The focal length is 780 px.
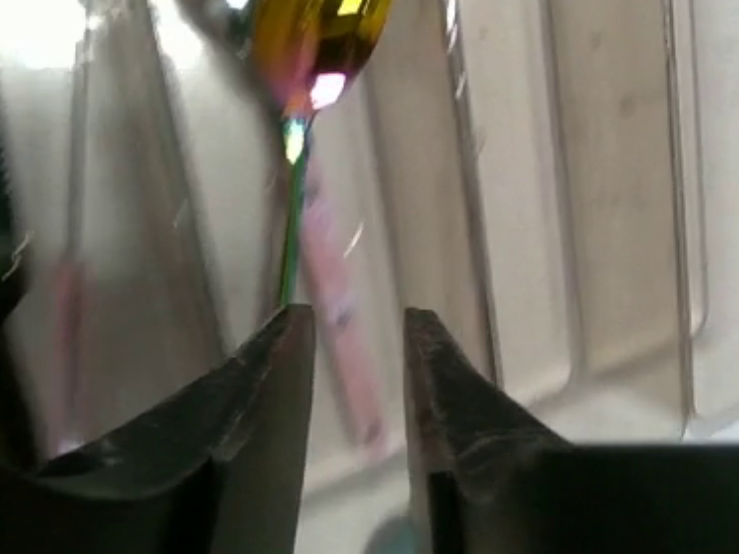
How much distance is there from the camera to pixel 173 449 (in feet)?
0.27

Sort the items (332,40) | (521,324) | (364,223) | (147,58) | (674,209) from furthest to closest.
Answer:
(674,209) → (521,324) → (364,223) → (147,58) → (332,40)

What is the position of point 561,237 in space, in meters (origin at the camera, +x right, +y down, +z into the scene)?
(0.078, -0.016, 0.315)

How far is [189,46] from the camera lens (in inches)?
9.30

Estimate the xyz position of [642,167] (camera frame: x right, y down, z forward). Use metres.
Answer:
(0.116, -0.046, 0.327)

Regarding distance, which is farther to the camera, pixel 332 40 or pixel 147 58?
pixel 147 58

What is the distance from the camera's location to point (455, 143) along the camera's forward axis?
221mm

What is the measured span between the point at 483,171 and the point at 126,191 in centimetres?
13.0

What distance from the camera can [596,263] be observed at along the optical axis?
32.6 cm

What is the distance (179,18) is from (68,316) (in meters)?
0.10

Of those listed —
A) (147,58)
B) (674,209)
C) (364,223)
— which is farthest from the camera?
(674,209)

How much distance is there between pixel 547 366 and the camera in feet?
1.07

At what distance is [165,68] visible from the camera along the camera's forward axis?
0.769ft

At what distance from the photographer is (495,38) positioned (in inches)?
11.10

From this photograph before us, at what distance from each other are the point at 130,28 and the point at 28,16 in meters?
0.03

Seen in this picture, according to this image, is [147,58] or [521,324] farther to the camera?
[521,324]

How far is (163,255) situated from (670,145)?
21.8 centimetres

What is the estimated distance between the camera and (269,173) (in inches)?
10.06

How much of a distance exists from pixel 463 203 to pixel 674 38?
0.16 meters

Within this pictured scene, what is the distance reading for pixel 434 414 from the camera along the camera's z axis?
93 millimetres

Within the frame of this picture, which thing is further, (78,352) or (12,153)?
(78,352)

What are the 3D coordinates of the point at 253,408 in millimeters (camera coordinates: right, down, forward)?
(-14, 16, 95)

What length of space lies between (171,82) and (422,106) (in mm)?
77
